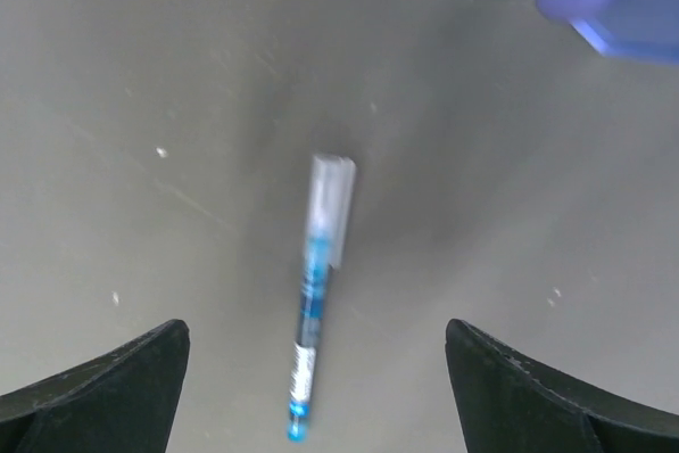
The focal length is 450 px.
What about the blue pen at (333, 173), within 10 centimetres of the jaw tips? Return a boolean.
true
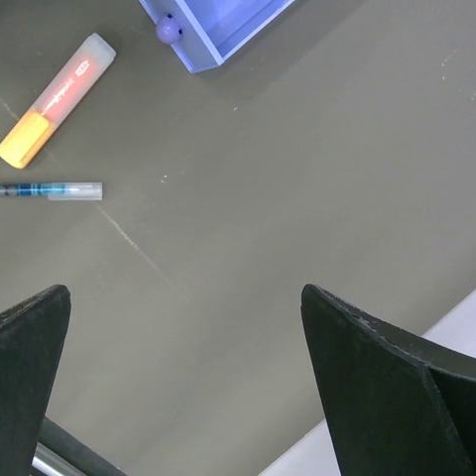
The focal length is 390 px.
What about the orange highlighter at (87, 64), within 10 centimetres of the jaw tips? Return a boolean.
false
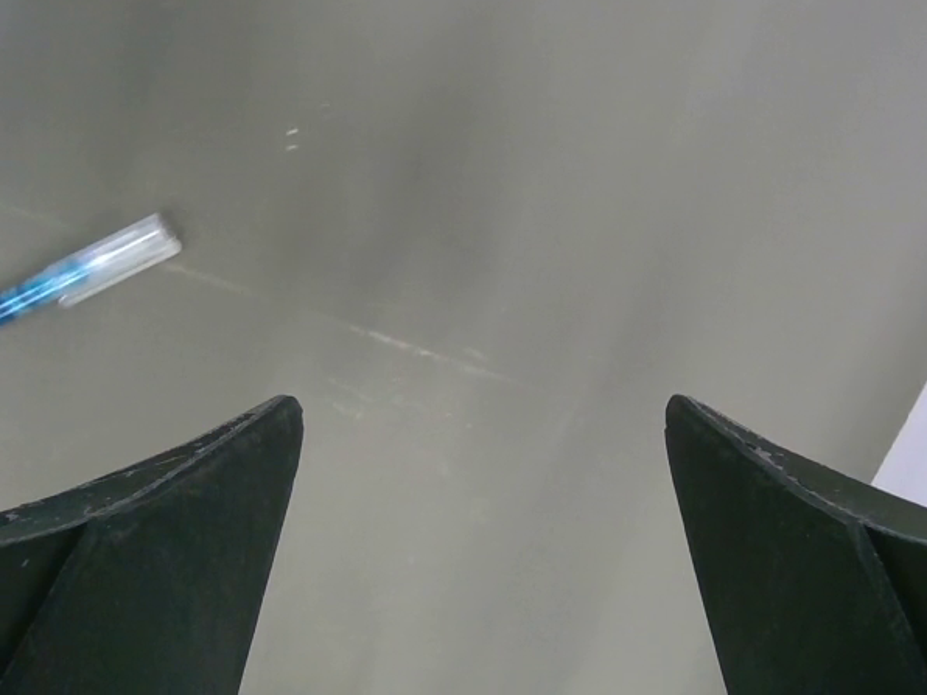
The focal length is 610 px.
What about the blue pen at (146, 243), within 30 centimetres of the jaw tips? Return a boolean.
true
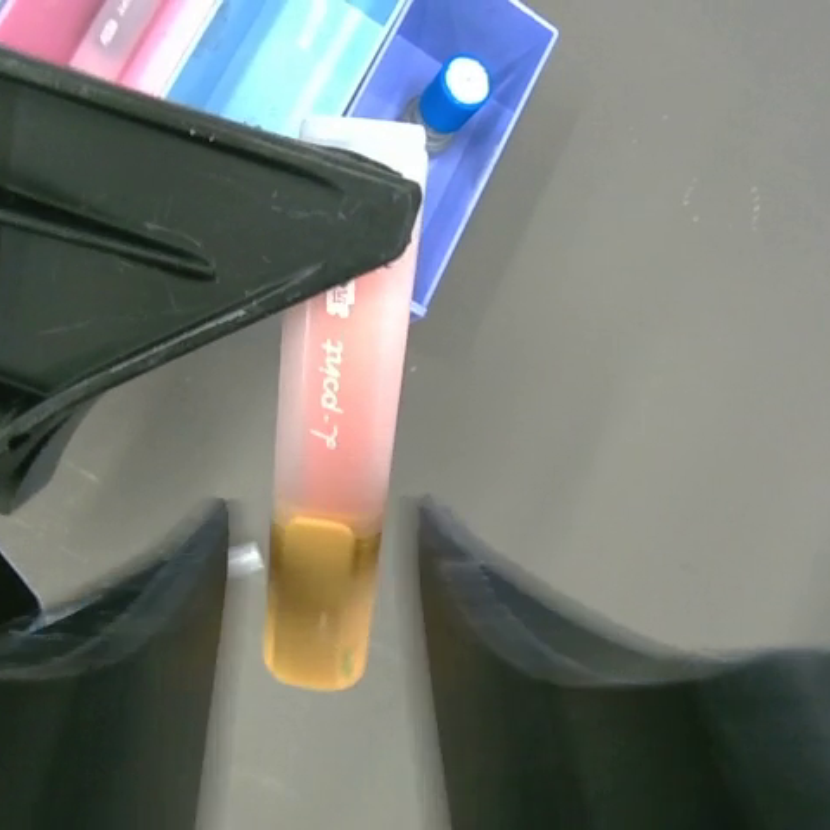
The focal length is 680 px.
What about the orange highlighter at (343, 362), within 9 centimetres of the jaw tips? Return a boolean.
true
